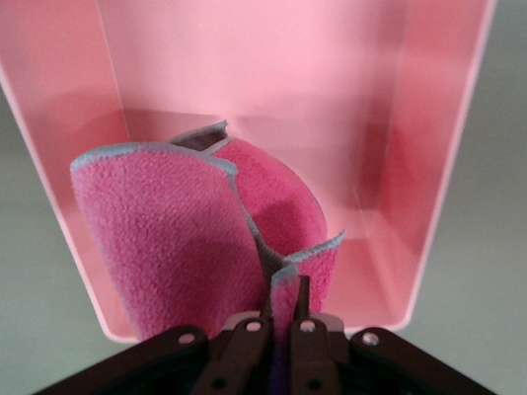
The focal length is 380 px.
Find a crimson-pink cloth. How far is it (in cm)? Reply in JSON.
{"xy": [197, 216], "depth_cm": 16.1}
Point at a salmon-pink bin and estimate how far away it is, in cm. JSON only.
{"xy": [329, 37], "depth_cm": 28.5}
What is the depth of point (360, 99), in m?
0.314
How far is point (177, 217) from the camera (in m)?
0.158
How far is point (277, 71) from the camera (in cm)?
29.5
